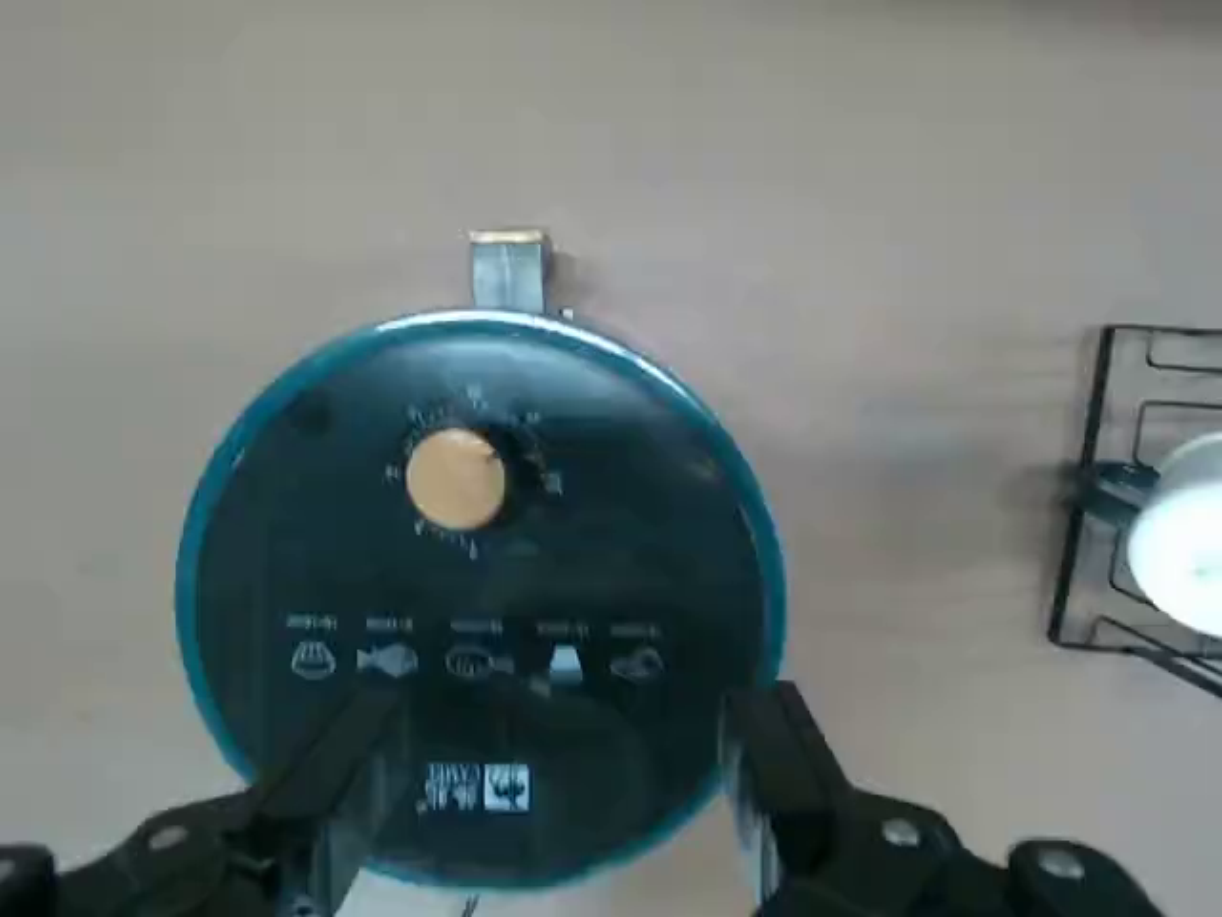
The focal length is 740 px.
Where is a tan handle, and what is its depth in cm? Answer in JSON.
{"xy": [457, 480], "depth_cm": 22.3}
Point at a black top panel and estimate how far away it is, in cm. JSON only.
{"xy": [476, 629], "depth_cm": 25.0}
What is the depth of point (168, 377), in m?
0.499
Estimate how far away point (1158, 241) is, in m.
0.487
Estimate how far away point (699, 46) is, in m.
0.470
